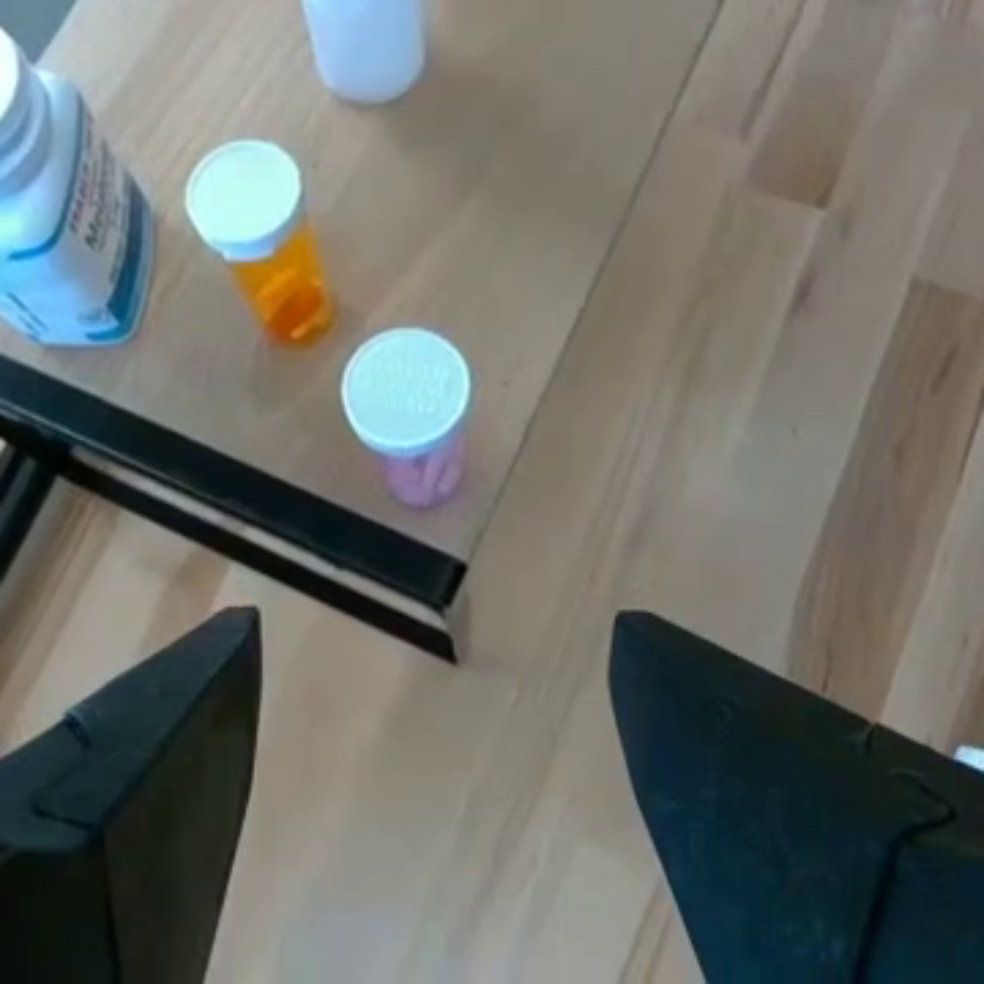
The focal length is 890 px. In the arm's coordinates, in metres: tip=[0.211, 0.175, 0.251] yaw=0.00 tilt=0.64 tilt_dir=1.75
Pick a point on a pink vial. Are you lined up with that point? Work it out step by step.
Pink vial: at (414, 411)
Spot straight below the gripper: (489, 727)
Gap right in the picture ≈ -0.010 m
Gap up in the picture ≈ 0.056 m
Picture right, in the arm's axes = (cos(yaw), sin(yaw)) = (cos(0.00), sin(0.00)) = (1.000, 0.000)
Picture up, in the arm's axes = (-sin(yaw), cos(yaw)) = (0.000, 1.000)
Move = gap right × picture right + gap up × picture up = -0.010 × (1.000, 0.000) + 0.056 × (0.000, 1.000) = (-0.010, 0.056) m
New position = tip + move = (0.211, 0.175) + (-0.010, 0.056) = (0.201, 0.231) m
Length of the move = √((-0.010)² + 0.056²) = 0.057 m
Lined up (within 0.02 m)? 0.057 ≥ 0.02, so no
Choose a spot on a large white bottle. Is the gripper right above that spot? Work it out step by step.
Large white bottle: at (4, 187)
Spot straight below the gripper: (489, 727)
Gap right in the picture ≈ -0.097 m
Gap up in the picture ≈ 0.108 m
Picture right, in the arm's axes = (cos(yaw), sin(yaw)) = (cos(0.00), sin(0.00)) = (1.000, 0.000)
Picture up, in the arm's axes = (-sin(yaw), cos(yaw)) = (0.000, 1.000)
Move = gap right × picture right + gap up × picture up = -0.097 × (1.000, 0.000) + 0.108 × (0.000, 1.000) = (-0.097, 0.108) m
New position = tip + move = (0.211, 0.175) + (-0.097, 0.108) = (0.114, 0.283) m
Length of the move = √((-0.097)² + 0.108²) = 0.145 m
Lined up (within 0.02 m)? 0.145 ≥ 0.02, so no
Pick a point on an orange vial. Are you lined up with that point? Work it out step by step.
Orange vial: at (261, 236)
Spot straight below the gripper: (489, 727)
Gap right in the picture ≈ -0.042 m
Gap up in the picture ≈ 0.097 m
Picture right, in the arm's axes = (cos(yaw), sin(yaw)) = (cos(0.00), sin(0.00)) = (1.000, 0.000)
Picture up, in the arm's axes = (-sin(yaw), cos(yaw)) = (0.000, 1.000)
Move = gap right × picture right + gap up × picture up = -0.042 × (1.000, 0.000) + 0.097 × (0.000, 1.000) = (-0.042, 0.097) m
New position = tip + move = (0.211, 0.175) + (-0.042, 0.097) = (0.169, 0.272) m
Length of the move = √((-0.042)² + 0.097²) = 0.106 m
Lined up (within 0.02 m)? 0.106 ≥ 0.02, so no
